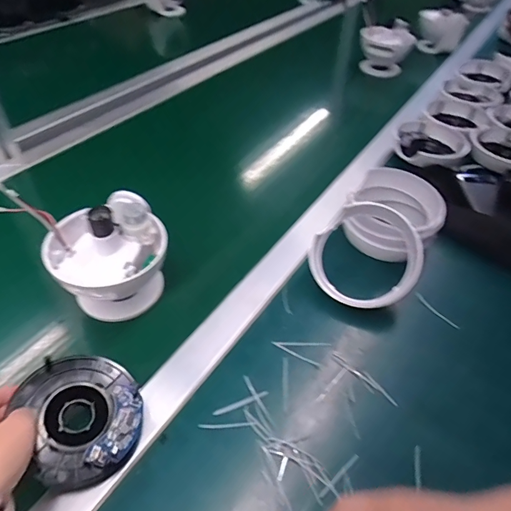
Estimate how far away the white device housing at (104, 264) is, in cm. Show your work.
Opposite edges: (75, 211), (148, 309)
True size ≈ 12.8 cm
Size in pixels = √((148 − 75)² + (309 − 211)²) = 122 px
Focal length ≈ 400 px
Depth = focal length × true size ÷ size in pixels = 400 × 12.8 ÷ 122 = 42.0 cm
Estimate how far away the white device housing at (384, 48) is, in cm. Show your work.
Opposite edges: (395, 18), (395, 76)
True size ≈ 13.2 cm
Size in pixels = 76 − 18 = 58 px
Depth = focal length × true size ÷ size in pixels = 400 × 13.2 ÷ 58 = 91.0 cm
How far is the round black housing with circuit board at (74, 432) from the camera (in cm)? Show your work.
Opposite edges: (6, 411), (143, 411)
True size ≈ 11.5 cm
Size in pixels = 143 − 6 = 137 px
Depth = focal length × true size ÷ size in pixels = 400 × 11.5 ÷ 137 = 33.6 cm
